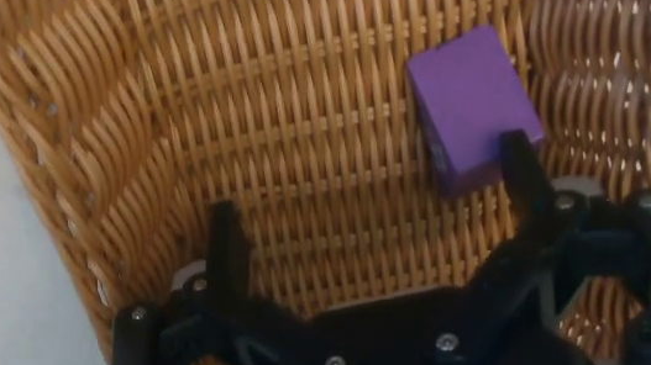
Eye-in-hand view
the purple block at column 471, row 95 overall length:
47 millimetres.
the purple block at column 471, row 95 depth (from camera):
242 millimetres.
